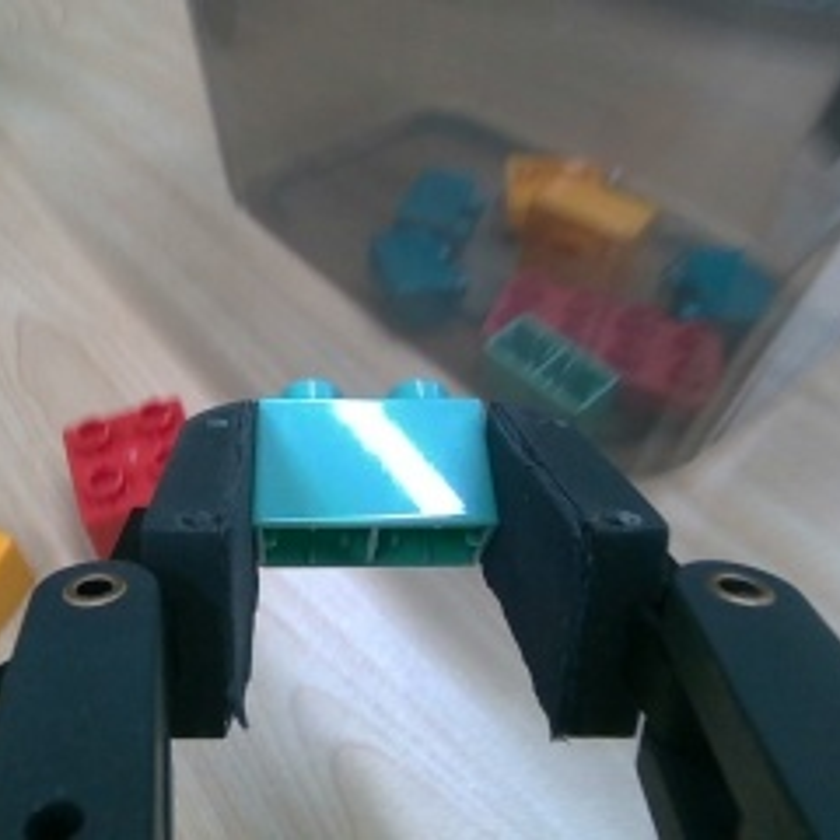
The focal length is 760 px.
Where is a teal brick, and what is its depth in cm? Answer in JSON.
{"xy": [369, 460], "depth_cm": 9.9}
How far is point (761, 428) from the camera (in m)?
0.214
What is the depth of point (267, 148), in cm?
24.7
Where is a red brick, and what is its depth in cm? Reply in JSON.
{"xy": [117, 460], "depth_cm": 18.8}
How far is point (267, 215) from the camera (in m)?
0.272
